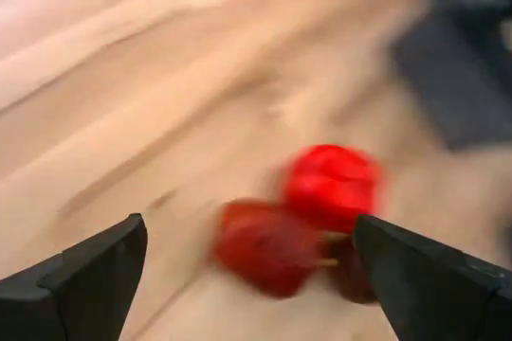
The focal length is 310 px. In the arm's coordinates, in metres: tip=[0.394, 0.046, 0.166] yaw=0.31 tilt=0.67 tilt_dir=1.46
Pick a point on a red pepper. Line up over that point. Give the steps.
Red pepper: at (334, 175)
Going straight down, the gripper lands at: (175, 243)
Gap right in the image ≈ 0.119 m
Gap up in the image ≈ 0.054 m
Image right, in the arm's axes = (cos(yaw), sin(yaw)) = (cos(0.31), sin(0.31)) = (0.952, 0.305)
Image up, in the arm's axes = (-sin(yaw), cos(yaw)) = (-0.305, 0.952)
Move = gap right × image right + gap up × image up = 0.119 × (0.952, 0.305) + 0.054 × (-0.305, 0.952) = (0.097, 0.088) m
Goal = tip + move = (0.394, 0.046) + (0.097, 0.088) = (0.491, 0.134) m
Distance to move = √(0.097² + 0.088²) = 0.131 m
Lined up before the move (within 0.02 m)? 0.131 ≥ 0.02, so no
